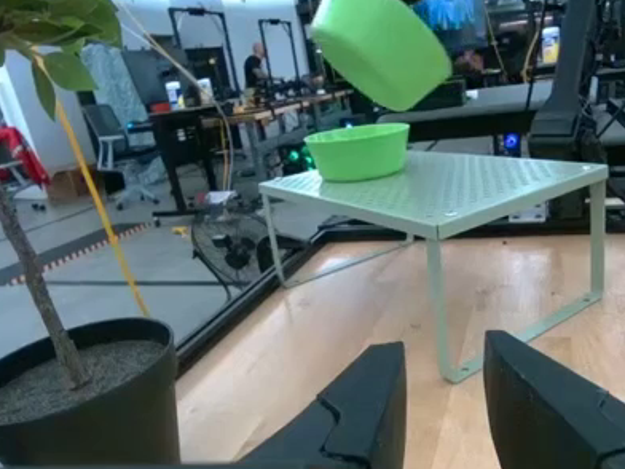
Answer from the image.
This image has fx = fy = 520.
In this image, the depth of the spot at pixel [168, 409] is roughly 0.36 m.
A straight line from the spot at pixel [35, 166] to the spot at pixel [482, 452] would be 6.05 m long.
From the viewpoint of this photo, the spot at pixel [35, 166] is 5.61 m away.
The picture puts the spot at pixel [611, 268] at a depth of 0.54 m.
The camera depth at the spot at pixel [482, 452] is 0.32 m.
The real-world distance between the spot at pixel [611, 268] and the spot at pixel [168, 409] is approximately 0.48 m.
